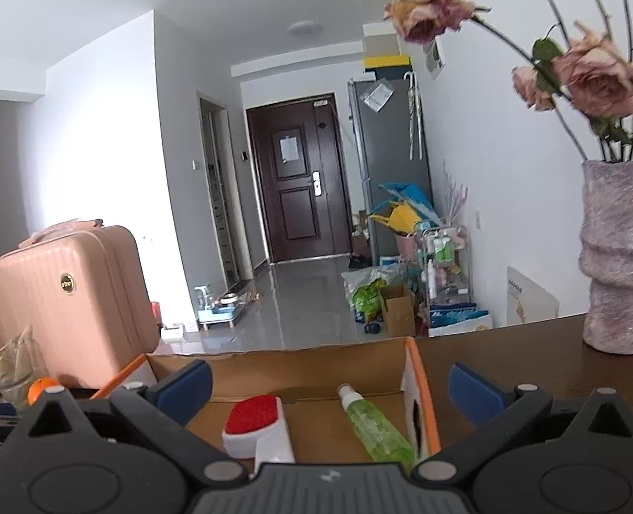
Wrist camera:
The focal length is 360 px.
Question: is the spot at pixel (325, 265) further away than 32 ft from cam
a: No
b: Yes
Answer: a: No

Question: What distance is the spot at pixel (304, 128) from the camera at?
a: 9.3 ft
b: 3.6 ft
c: 15.0 ft
d: 5.8 ft
Answer: c: 15.0 ft

Question: Depth check: is the spot at pixel (282, 275) in front of the spot at pixel (127, 171) from the camera's point of view?
a: No
b: Yes
Answer: a: No

Question: Which is further off, the spot at pixel (401, 30) or the spot at pixel (324, 242)?
a: the spot at pixel (401, 30)
b: the spot at pixel (324, 242)
Answer: b: the spot at pixel (324, 242)

Question: Give the depth of the spot at pixel (594, 141) relative to the camera.
a: 2.1 ft
b: 1.4 ft
Answer: a: 2.1 ft

Question: Measure how far the spot at pixel (594, 141) and the spot at pixel (401, 30) are from each other.
a: 2.2 ft
b: 1.0 ft
Answer: a: 2.2 ft

